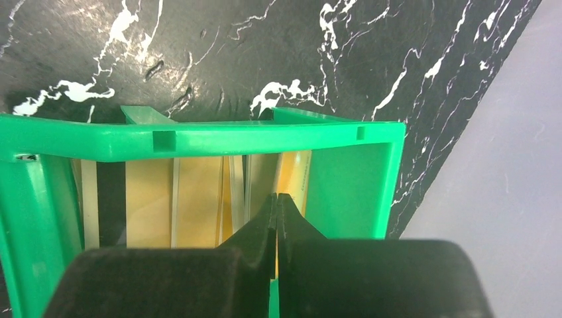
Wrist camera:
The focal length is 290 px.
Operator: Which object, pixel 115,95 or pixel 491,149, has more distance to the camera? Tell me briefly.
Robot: Looks like pixel 491,149.
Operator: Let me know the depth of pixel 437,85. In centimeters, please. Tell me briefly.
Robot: Roughly 30 cm from the viewpoint.
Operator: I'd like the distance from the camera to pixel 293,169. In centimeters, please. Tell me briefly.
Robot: 19 cm from the camera.
